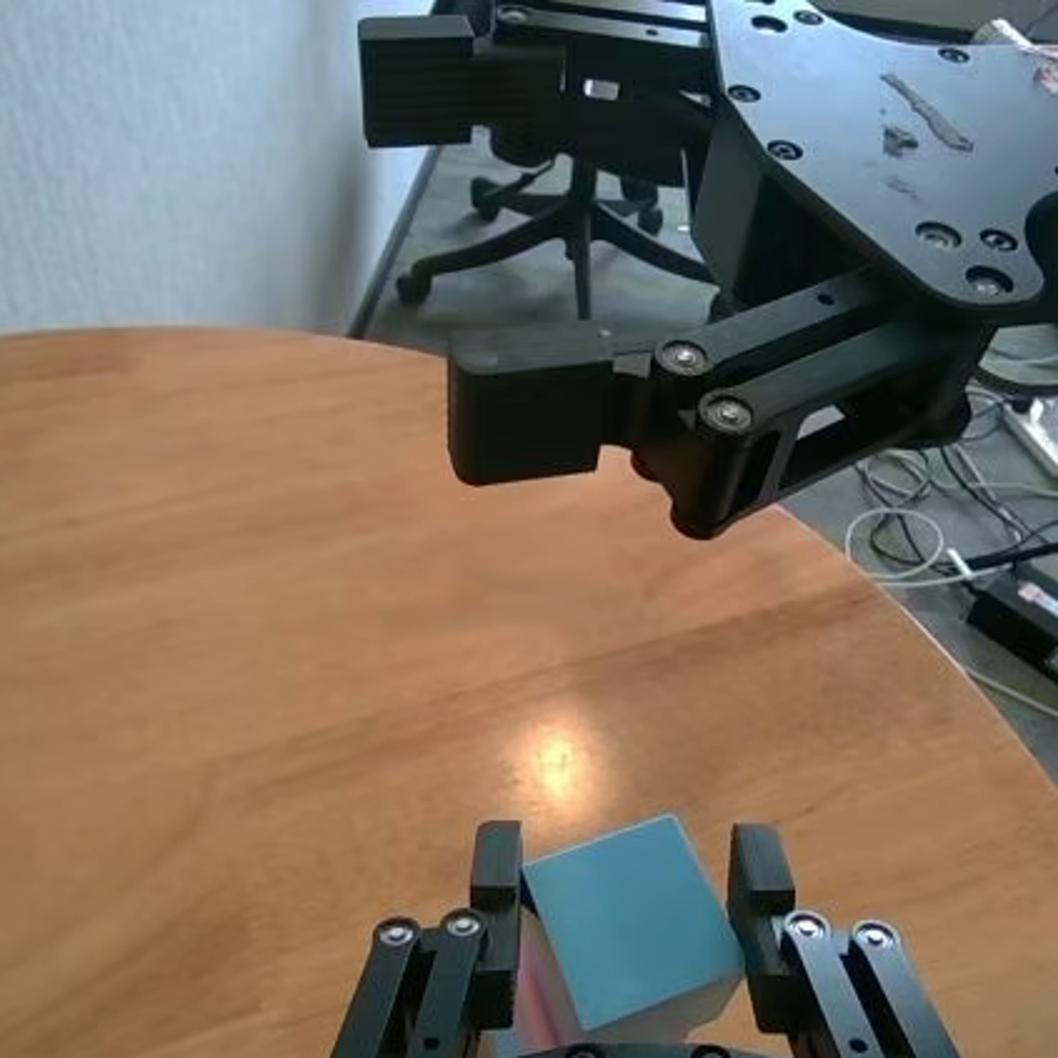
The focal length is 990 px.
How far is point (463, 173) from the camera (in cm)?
211.3
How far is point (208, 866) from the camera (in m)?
0.26
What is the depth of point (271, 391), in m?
0.40
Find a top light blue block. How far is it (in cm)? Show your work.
Pixel: (624, 901)
Opposite edges: (602, 838), (664, 1005)
Apparent size = √((664 − 602)² + (1005 − 838)²) = 178 px
Physical size ≈ 2.8 cm
Depth = focal length × physical size / apparent size = 990 × 2.8 / 178 = 15.6 cm
